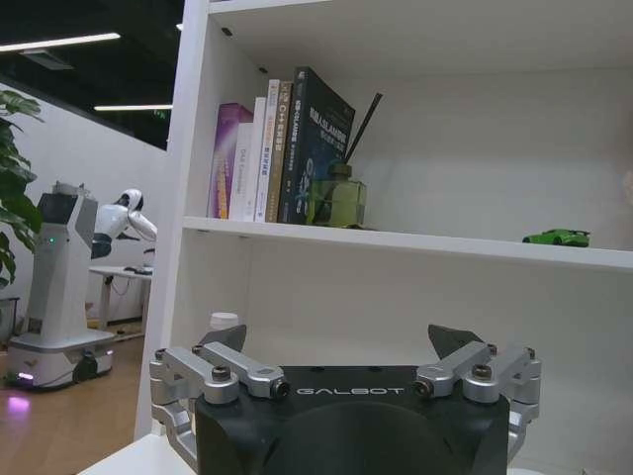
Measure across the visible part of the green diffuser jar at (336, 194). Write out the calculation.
Physical size: about 9.6 cm
Edges: (309, 192), (365, 197)
Size in the image = sqrt((365 - 309)^2 + (197 - 192)^2) = 56 px
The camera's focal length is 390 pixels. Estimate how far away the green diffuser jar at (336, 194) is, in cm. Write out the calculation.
Distance = focal length * physical size / size in the image = 390 * 9.6 / 56 = 66.9 cm
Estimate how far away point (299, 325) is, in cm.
79.3
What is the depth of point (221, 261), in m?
0.721
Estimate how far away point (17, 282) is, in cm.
334.3
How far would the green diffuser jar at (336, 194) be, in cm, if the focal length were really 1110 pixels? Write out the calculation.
Distance = focal length * physical size / size in the image = 1110 * 9.6 / 56 = 190.3 cm
